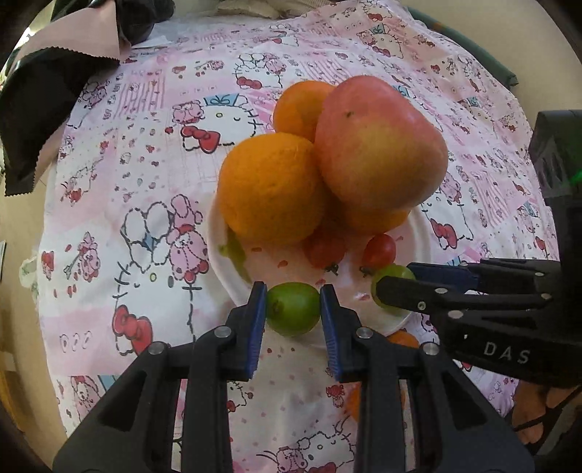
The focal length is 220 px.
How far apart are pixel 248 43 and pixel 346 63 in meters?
0.229

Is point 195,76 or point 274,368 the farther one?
point 195,76

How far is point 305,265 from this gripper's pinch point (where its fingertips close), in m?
0.057

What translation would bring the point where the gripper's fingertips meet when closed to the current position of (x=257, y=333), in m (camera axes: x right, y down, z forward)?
(-0.015, 0.007, -0.043)

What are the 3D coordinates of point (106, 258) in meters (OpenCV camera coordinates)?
(-0.170, 0.023, 0.151)

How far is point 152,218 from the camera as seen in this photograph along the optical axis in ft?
0.575

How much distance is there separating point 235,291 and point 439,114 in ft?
1.558

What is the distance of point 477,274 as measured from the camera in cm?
11.0

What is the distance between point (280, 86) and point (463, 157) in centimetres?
32.6

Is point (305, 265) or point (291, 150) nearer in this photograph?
point (291, 150)

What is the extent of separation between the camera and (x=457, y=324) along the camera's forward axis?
0.205 feet

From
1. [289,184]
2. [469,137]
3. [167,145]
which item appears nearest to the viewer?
[289,184]

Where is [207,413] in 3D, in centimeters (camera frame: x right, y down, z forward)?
(-2.2, 4.7, 4.1)

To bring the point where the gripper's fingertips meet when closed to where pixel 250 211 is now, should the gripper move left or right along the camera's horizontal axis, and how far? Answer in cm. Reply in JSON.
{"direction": "left", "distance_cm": 2.5}

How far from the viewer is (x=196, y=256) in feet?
0.549

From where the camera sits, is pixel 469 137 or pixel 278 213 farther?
pixel 469 137

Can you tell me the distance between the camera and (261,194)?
0.412 feet

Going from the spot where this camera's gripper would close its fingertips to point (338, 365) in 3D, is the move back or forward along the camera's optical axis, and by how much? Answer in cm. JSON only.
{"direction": "back", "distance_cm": 6.2}

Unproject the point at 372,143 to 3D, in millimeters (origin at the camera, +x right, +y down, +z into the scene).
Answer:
(35, -39, 89)

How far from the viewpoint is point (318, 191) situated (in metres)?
0.136

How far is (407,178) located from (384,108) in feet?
0.111

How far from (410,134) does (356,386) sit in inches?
7.06

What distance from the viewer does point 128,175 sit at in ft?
0.616

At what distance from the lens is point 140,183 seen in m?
0.187

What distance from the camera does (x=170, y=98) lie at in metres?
0.256

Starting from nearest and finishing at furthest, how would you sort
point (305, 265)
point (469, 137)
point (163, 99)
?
point (305, 265) → point (163, 99) → point (469, 137)

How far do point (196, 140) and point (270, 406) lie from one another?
0.267 metres
